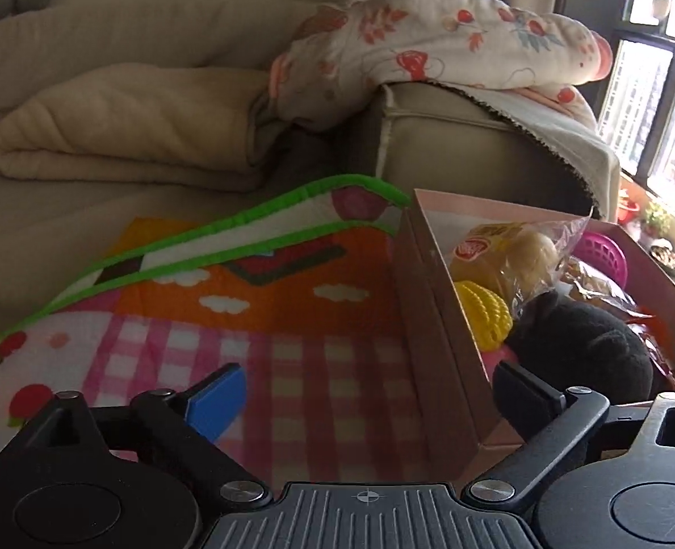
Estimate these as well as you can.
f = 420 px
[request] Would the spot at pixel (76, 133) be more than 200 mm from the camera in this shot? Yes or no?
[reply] Yes.
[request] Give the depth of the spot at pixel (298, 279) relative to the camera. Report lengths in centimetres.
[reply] Estimated at 29.6 cm.
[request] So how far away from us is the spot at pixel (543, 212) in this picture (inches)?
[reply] That's 11.5 in.
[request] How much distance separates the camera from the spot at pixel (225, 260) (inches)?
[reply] The camera is 11.7 in from the spot at pixel (225, 260).
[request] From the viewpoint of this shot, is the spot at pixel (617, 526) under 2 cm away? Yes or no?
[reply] No.
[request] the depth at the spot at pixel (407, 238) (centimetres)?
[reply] It's about 28.3 cm away.
